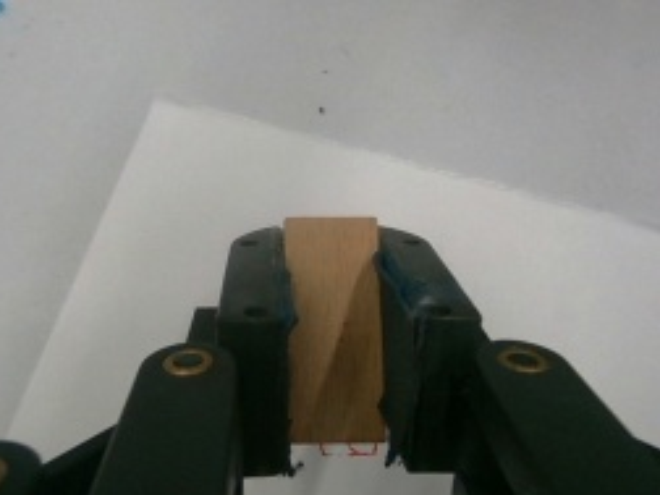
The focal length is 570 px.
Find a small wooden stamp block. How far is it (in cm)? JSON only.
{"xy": [333, 326], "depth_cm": 10.0}
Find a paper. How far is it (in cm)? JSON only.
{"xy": [551, 315], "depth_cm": 13.3}
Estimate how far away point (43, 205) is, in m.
0.145
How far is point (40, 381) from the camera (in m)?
0.134
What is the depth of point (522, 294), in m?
0.135
